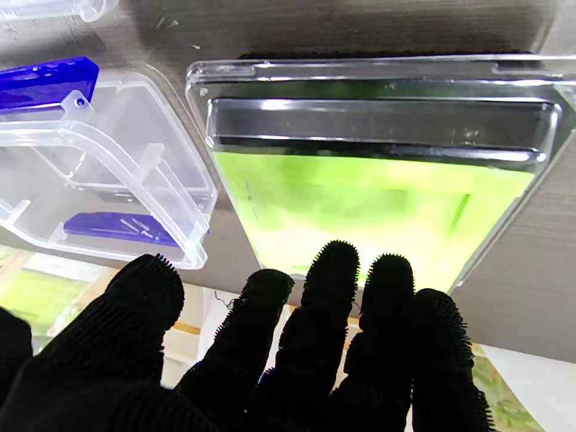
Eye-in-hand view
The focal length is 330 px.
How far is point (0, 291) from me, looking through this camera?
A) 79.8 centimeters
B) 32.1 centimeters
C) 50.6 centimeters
C
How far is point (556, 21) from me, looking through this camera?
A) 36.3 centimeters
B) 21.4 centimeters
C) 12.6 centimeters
C
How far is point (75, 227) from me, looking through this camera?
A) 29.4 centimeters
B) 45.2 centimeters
A
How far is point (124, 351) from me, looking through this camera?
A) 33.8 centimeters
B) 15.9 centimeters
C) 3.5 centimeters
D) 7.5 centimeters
D
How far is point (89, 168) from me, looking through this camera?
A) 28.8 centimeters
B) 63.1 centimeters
A
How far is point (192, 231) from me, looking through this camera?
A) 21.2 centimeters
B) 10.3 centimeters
A
